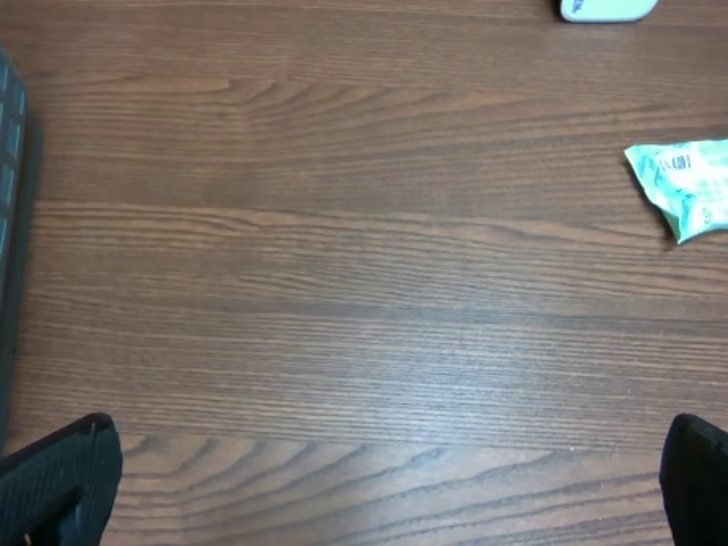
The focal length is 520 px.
forward gap from the gripper tips along the gripper's pointing direction to the green packet at (695,173): 12.4in
the green packet at (695,173) lateral offset from jaws: right by 9.6in
